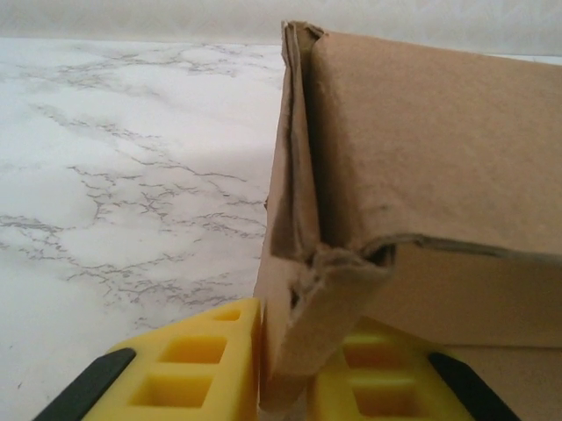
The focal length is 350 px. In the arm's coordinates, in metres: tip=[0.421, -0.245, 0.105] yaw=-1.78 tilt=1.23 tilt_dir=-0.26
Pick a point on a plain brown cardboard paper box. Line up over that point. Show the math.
Plain brown cardboard paper box: at (414, 201)
Where the gripper would land: (283, 316)
Error right in the picture ≈ 0.011 m
Error up in the picture ≈ -0.006 m, after correcting for the viewing angle (in raw pixels, the point is above the landing spot)
Picture right, in the arm's axes = (cos(yaw), sin(yaw)) = (cos(-1.78), sin(-1.78)) = (-0.208, -0.978)
Picture up, in the arm's axes = (-sin(yaw), cos(yaw)) = (0.978, -0.208)
Move = error right * picture right + error up * picture up = 0.011 * (-0.208, -0.978) + (-0.006) * (0.978, -0.208) = (-0.008, -0.010) m
Target = tip + move = (0.421, -0.245) + (-0.008, -0.010) = (0.413, -0.255) m
Length of the move = sqrt((-0.008)^2 + (-0.010)^2) = 0.013 m
Lined up already (within 0.02 m)? 0.013 < 0.02, so yes
